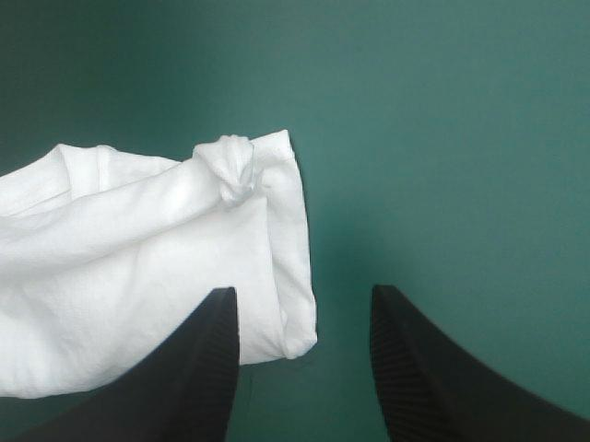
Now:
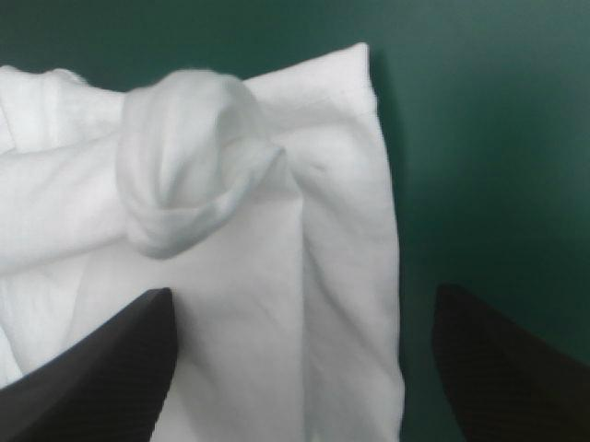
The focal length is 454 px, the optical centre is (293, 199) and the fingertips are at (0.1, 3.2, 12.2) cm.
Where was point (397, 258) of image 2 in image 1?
[307, 232]
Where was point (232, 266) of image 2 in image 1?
[237, 230]
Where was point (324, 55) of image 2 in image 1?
[268, 134]
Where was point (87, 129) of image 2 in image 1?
[125, 176]
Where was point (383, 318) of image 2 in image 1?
[302, 265]
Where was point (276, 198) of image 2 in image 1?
[255, 196]
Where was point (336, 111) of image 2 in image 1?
[275, 159]
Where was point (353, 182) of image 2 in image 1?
[284, 192]
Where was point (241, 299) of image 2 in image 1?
[243, 247]
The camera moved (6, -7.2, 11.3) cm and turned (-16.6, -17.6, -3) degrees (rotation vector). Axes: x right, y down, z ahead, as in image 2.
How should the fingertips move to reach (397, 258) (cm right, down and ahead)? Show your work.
Match in image 1: (307, 232)
Lens distortion: small
With the camera's turn undone = (307, 232) rotated by (16.6, 17.6, 3) degrees = (457, 100)
Parallax in y = 100 - 258 = -158 px
Pixels from centre = 100 - 199 = -99 px
Depth = (focal length * move down - pixels from centre * move ahead) / parallax = (454 * (-7.2) - (-99) * 11.3) / (-158) = (-3268.8 - (-1118.7)) / (-158) = -2150.1 / (-158) = 13.6 cm
Right of the camera = (x - centre x) * depth / focal length = (397 - 293) * 13.6 / 454 = 3.1 cm
Down from the camera = (y - centre y) * depth / focal length = (258 - 199) * 13.6 / 454 = 1.8 cm
From the fingertips = (right, down, depth) - fingertips = (3.1, 1.8, 13.6) - (0.1, 3.2, 12.2) = (3.0, -1.4, 1.4) cm
Between the fingers? no
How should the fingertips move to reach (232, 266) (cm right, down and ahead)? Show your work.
Match in image 1: (237, 230)
Lens distortion: small
With the camera's turn undone = (237, 230) rotated by (16.6, 17.6, 3) degrees = (381, 96)
Parallax in y = 96 - 266 = -170 px
Pixels from centre = 96 - 199 = -103 px
Depth = (focal length * move down - pixels from centre * move ahead) / parallax = (454 * (-7.2) - (-103) * 11.3) / (-170) = (-3268.8 - (-1163.9)) / (-170) = -2104.9 / (-170) = 12.4 cm
Right of the camera = (x - centre x) * depth / focal length = (232 - 293) * 12.4 / 454 = -1.7 cm
Down from the camera = (y - centre y) * depth / focal length = (266 - 199) * 12.4 / 454 = 1.8 cm
From the fingertips = (right, down, depth) - fingertips = (-1.7, 1.8, 12.4) - (0.1, 3.2, 12.2) = (-1.8, -1.4, 0.2) cm
Between the fingers? maybe
